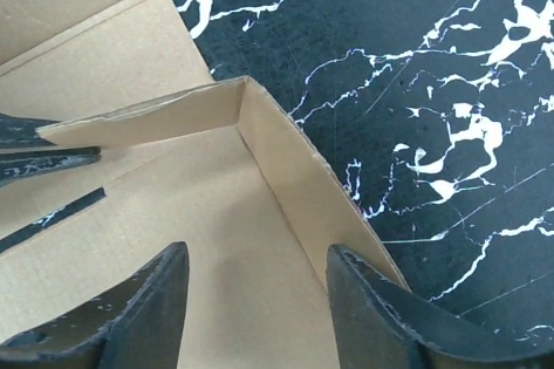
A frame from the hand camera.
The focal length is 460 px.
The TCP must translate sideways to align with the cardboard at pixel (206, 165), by 2.1 cm to the left.
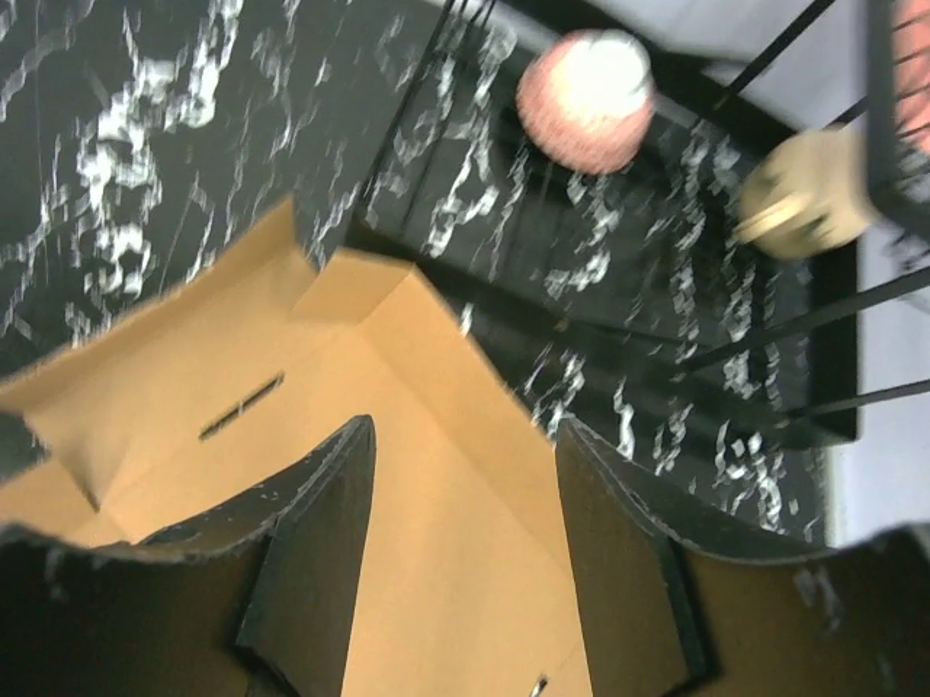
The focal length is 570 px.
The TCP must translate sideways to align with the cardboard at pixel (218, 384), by 15.2 cm to the left.
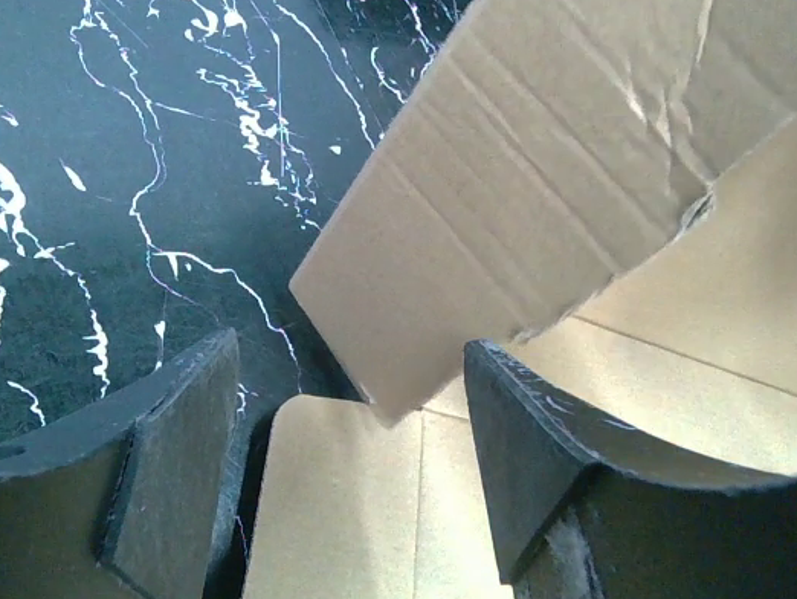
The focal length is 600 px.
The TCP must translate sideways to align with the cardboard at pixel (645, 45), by 5.5 cm to the right.
